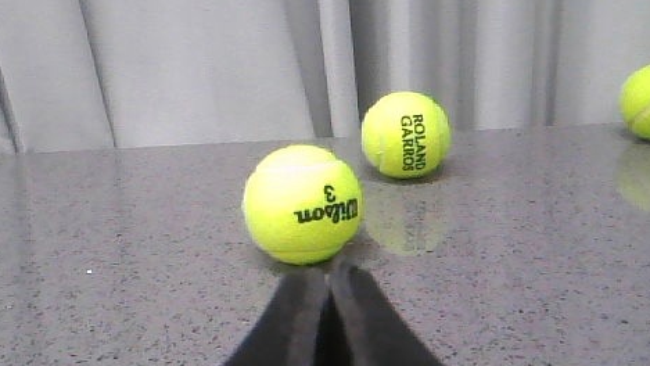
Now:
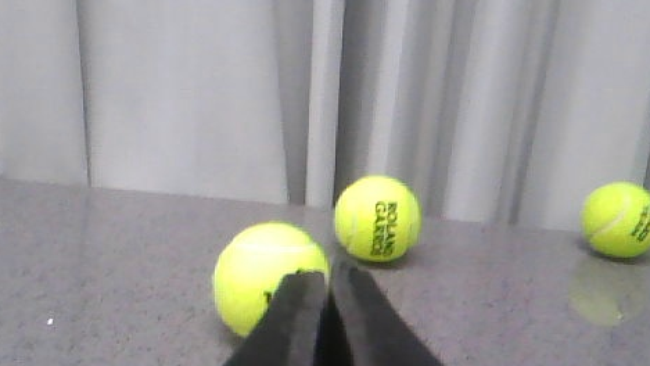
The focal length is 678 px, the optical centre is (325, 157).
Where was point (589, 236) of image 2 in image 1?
[630, 122]
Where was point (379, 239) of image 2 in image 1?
[409, 153]
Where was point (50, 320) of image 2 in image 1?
[90, 270]
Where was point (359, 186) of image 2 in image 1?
[383, 103]
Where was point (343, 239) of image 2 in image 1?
[372, 158]
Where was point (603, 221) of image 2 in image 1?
[643, 104]
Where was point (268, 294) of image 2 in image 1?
[298, 215]
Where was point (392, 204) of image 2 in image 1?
[418, 116]
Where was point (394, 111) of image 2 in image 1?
[409, 26]
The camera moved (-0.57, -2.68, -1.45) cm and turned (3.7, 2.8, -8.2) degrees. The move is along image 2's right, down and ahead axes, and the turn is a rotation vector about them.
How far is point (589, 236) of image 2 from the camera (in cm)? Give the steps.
Same point in image 1: (630, 122)
Lens distortion: small
Corrected for the turn = (630, 122) rotated by (-3.7, -2.8, 8.2) degrees = (590, 207)
Shift in y = 207 - 236 = -29 px
Pixels from centre = 207 - 157 = 50 px
Depth = (focal length · move down - pixels from centre · move ahead) / shift = (678 · (-2.68) - 50 · (-1.45)) / (-29) = (-1817.04 - (-72.5)) / (-29) = -1744.54 / (-29) = 60.2 cm
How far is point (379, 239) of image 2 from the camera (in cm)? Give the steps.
Same point in image 1: (409, 153)
Lens distortion: small
Corrected for the turn = (409, 153) rotated by (-3.7, -2.8, 8.2) degrees = (372, 206)
Shift in y = 206 - 239 = -33 px
Pixels from centre = 206 - 157 = 49 px
Depth = (focal length · move down - pixels from centre · move ahead) / shift = (678 · (-2.68) - 49 · (-1.45)) / (-33) = (-1817.04 - (-71.05)) / (-33) = -1745.99 / (-33) = 52.9 cm
